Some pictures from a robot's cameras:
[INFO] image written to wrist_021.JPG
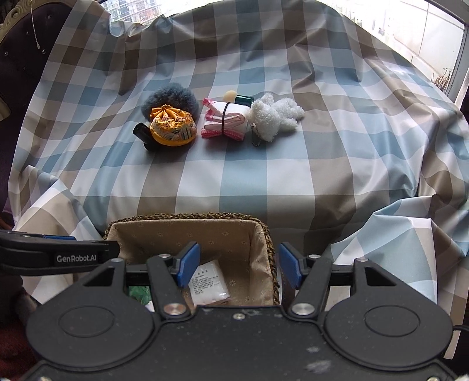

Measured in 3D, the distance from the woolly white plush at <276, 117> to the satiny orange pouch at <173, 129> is 15.7 centimeters.
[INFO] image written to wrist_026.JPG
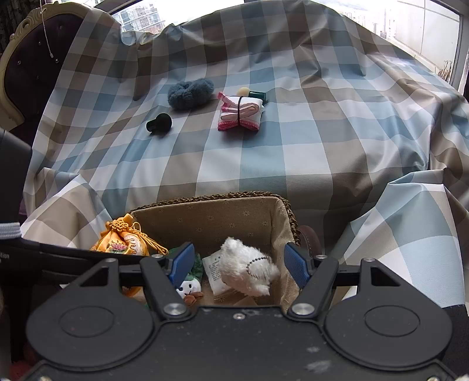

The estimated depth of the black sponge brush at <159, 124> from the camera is 39.6 centimeters.
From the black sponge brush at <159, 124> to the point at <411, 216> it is 42.8 centimeters.
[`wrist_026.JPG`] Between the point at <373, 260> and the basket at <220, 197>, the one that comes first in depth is the point at <373, 260>.
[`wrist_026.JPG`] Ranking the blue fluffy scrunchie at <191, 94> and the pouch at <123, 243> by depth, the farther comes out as the blue fluffy scrunchie.
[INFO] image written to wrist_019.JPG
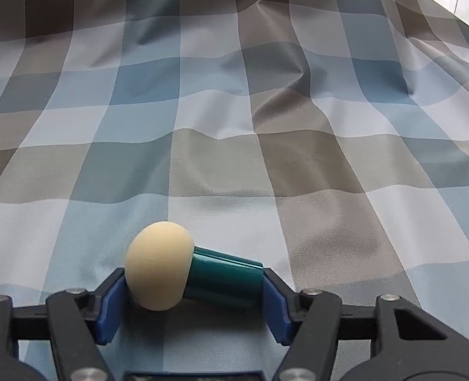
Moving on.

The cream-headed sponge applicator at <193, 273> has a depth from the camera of 13.3 centimeters.
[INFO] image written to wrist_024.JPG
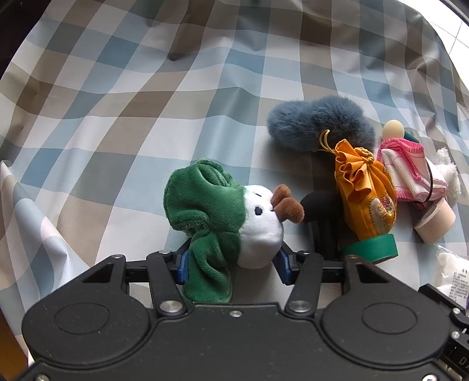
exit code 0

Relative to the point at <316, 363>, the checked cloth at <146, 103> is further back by 23.3 centimeters.
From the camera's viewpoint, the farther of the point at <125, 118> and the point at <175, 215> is the point at <125, 118>.
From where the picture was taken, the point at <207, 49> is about 33.7 centimeters away.
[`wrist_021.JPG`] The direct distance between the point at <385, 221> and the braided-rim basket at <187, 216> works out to 24.0 centimeters.
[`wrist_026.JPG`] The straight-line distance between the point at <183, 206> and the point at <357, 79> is 50.5 centimeters.
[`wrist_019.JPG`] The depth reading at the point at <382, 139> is 26.6 centimeters.
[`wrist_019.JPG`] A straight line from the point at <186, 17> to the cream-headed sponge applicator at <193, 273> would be 30.7 centimeters long.
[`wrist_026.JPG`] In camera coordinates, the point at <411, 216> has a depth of 16.0 centimeters.
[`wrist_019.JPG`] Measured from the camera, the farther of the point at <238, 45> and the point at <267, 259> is the point at <238, 45>.
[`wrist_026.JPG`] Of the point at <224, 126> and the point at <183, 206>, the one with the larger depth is the point at <224, 126>.
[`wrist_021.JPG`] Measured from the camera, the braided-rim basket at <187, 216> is 27.5 centimeters away.
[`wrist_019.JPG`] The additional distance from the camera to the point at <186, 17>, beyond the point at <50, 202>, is 15.3 centimeters.
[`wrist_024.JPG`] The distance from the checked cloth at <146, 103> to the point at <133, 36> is 19.2 centimeters.
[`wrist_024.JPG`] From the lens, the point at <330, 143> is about 16.7 centimeters away.
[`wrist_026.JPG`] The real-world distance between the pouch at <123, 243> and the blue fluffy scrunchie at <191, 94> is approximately 36.2 centimeters.
